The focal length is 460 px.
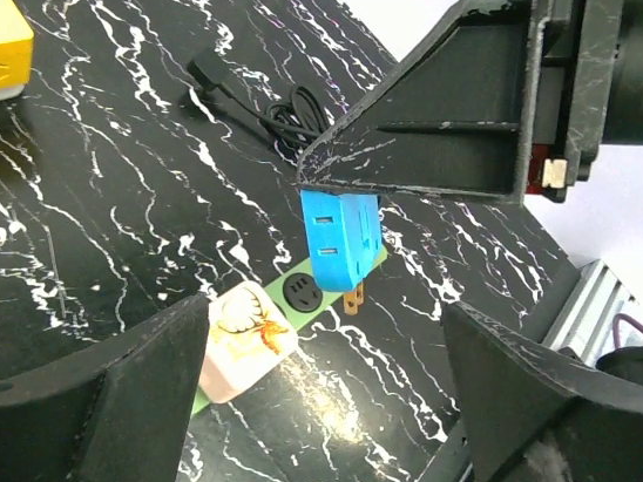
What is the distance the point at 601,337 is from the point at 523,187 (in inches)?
22.77

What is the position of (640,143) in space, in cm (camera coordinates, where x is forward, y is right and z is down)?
(16.1, 11.5, -3.5)

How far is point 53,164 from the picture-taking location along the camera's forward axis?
381 millimetres

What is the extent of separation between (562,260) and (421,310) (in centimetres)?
29.4

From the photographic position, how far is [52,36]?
442mm

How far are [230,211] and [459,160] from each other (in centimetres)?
31.2

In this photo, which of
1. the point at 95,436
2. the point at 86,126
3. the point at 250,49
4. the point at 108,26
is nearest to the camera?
the point at 95,436

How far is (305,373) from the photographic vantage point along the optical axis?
389 millimetres

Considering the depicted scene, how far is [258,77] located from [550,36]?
45.3 centimetres

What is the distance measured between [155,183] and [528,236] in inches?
19.46

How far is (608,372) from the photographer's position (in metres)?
0.40

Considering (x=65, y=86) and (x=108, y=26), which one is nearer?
(x=65, y=86)

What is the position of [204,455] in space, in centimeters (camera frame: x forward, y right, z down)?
(32.4, -8.4, 15.4)

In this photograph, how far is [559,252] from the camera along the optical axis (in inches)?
25.58

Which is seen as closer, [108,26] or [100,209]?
[100,209]

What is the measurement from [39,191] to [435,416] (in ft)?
1.30

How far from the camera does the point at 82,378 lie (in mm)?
82

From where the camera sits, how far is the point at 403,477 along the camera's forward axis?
1.253ft

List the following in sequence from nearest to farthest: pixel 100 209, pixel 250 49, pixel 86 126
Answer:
pixel 100 209 < pixel 86 126 < pixel 250 49

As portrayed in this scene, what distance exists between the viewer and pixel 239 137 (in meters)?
0.48

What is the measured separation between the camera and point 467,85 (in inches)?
5.82

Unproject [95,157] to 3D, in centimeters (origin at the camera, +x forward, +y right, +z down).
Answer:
(40.1, -19.5, -7.2)
